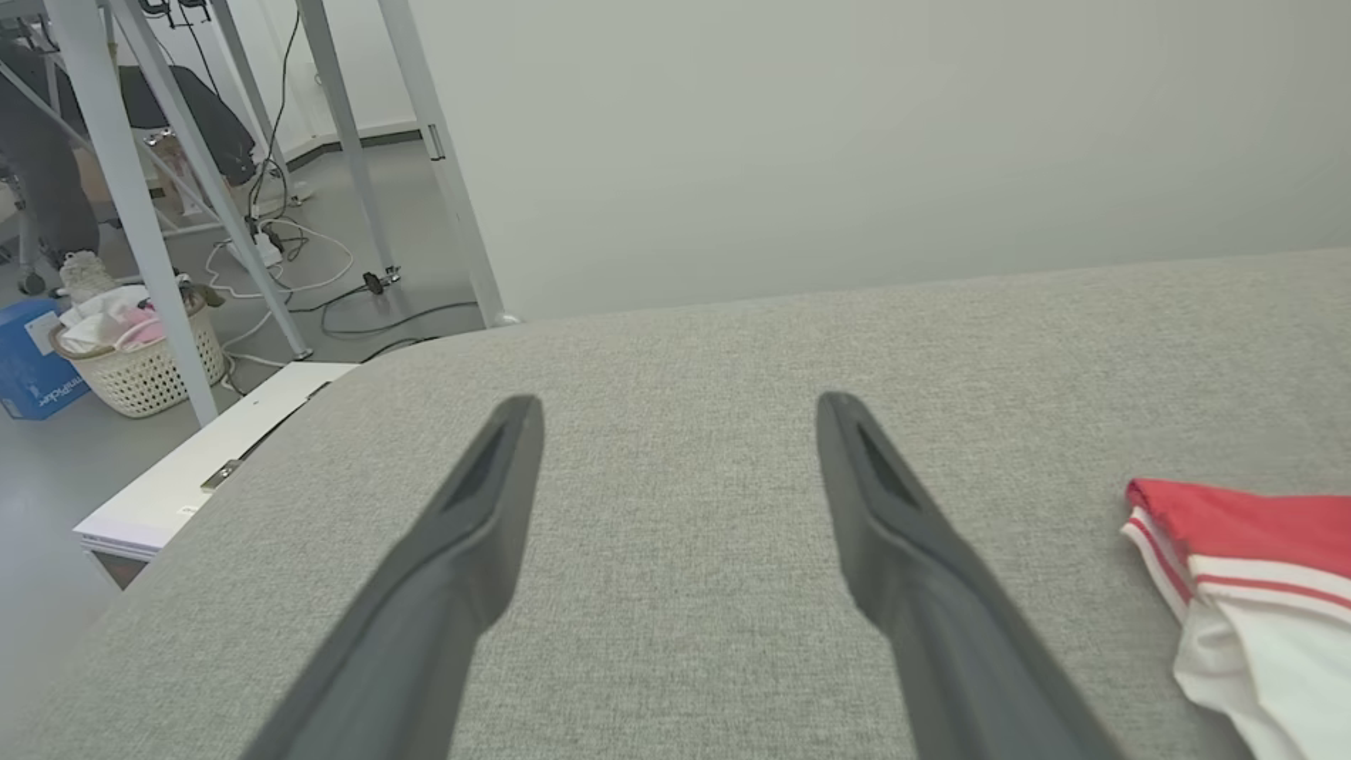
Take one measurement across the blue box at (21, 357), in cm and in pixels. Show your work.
Real size ≈ 22.8 cm
Opposite edges: (0, 310), (47, 415)
Apparent size = √((47 - 0)² + (415 - 310)²) = 115 px
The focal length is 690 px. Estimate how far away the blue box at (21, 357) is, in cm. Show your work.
Distance = focal length × real size / apparent size = 690 × 22.8 / 115 = 136.8 cm
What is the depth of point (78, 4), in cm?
82.7
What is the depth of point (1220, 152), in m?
0.56
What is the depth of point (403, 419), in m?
0.41
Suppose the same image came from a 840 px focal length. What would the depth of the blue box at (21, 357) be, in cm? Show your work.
Distance = focal length × real size / apparent size = 840 × 22.8 / 115 = 166.5 cm
